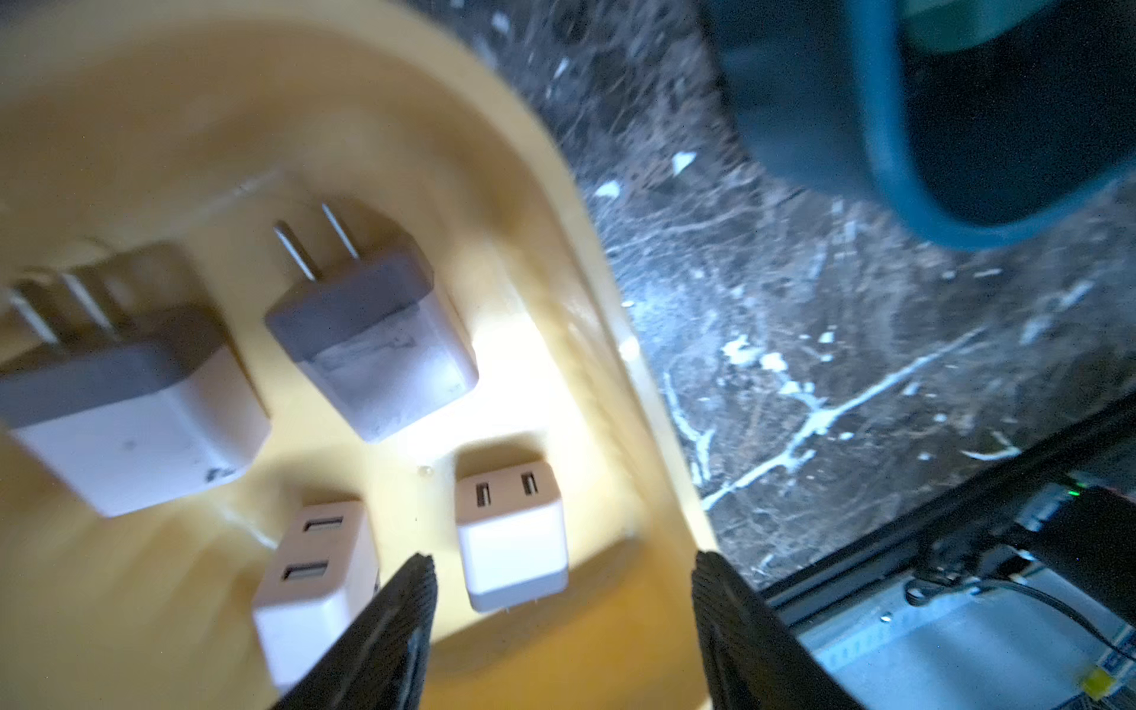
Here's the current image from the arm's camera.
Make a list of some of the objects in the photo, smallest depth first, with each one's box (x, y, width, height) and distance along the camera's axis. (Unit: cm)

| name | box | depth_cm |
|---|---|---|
| gray white power adapter | [0, 272, 270, 245] | 9.5 |
| white usb charger | [253, 501, 126, 193] | 12.1 |
| white usb charger | [455, 461, 114, 151] | 14.1 |

